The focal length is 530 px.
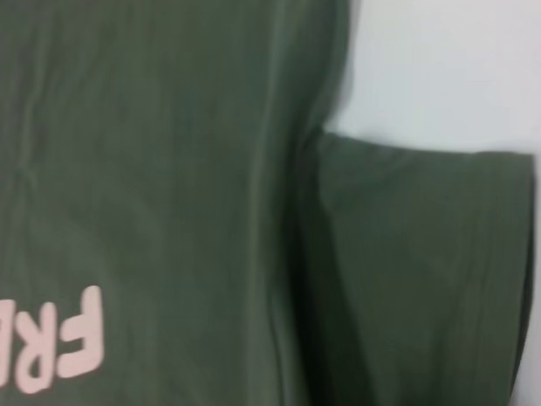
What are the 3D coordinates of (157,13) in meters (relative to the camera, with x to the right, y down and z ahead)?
(-0.071, -0.120, 0.339)

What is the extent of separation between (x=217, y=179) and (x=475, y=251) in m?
0.132

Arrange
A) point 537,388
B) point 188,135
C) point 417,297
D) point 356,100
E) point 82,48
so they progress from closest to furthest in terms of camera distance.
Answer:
1. point 537,388
2. point 417,297
3. point 356,100
4. point 188,135
5. point 82,48

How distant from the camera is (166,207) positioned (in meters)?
0.285

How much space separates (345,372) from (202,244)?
9.4 cm

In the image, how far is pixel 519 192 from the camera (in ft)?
0.653

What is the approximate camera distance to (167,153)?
29.9 cm

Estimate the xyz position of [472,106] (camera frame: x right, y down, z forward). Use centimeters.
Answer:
(8.3, -4.0, 21.9)

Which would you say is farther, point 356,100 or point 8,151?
point 8,151

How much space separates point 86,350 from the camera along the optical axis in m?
0.290

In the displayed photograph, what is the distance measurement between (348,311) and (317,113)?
9.4 cm

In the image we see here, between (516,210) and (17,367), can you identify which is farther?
(17,367)

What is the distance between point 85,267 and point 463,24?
0.235 metres

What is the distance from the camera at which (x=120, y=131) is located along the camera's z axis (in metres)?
0.326

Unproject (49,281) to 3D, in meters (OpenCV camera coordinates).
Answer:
(-0.133, 0.047, 0.322)

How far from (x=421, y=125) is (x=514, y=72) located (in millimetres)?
41

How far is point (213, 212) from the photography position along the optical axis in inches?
10.54

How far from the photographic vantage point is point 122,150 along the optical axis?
0.320m

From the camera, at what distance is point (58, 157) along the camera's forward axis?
1.151 feet

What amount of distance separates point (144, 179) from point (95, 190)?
0.040 meters

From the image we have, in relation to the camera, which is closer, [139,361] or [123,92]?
[139,361]

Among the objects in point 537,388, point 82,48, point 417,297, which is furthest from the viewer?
point 82,48

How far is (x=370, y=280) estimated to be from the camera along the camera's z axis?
0.220 metres
